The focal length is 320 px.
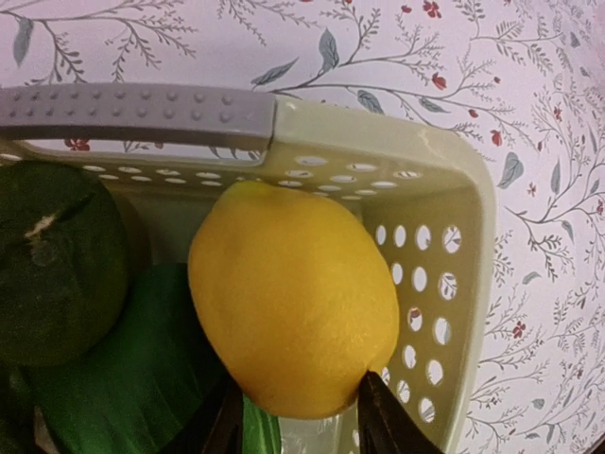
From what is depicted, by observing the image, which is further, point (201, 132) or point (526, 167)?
point (526, 167)

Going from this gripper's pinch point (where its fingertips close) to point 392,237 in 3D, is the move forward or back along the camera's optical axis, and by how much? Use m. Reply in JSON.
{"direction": "forward", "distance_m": 0.038}

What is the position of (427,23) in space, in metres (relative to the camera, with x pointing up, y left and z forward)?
(0.134, -0.086, 0.177)

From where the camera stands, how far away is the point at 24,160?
77 mm

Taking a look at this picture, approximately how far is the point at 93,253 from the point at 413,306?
0.113m

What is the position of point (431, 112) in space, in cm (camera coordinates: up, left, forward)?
(6.6, -7.9, 17.4)

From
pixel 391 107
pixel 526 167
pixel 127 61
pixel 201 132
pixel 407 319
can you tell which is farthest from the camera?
pixel 526 167

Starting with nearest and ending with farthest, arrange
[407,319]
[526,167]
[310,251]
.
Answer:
[310,251], [407,319], [526,167]

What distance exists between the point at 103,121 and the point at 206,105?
0.024m

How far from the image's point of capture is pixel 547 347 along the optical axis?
19.7 cm

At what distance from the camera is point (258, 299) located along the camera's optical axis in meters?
0.082

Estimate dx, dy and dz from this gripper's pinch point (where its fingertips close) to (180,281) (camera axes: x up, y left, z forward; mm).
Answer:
(31, 42, 13)

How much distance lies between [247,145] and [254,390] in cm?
6.5

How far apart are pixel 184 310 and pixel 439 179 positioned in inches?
3.64

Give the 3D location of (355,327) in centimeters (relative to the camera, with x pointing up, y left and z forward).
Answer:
(-2.9, -1.5, 8.5)

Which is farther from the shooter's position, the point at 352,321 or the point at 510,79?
the point at 510,79

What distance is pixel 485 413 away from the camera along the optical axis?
0.599 ft

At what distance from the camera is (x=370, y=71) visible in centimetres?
16.6

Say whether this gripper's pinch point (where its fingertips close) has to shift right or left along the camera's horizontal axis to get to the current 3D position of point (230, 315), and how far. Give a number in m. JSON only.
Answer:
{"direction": "left", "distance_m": 0.019}

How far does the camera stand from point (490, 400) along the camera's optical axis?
18.3 centimetres

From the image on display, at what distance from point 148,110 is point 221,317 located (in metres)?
0.056

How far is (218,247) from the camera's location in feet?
0.298

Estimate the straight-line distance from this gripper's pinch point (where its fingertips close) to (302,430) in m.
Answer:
0.087

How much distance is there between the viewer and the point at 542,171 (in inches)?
7.70

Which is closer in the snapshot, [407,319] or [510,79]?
[407,319]

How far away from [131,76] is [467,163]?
0.158 m

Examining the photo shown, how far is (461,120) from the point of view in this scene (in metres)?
0.179
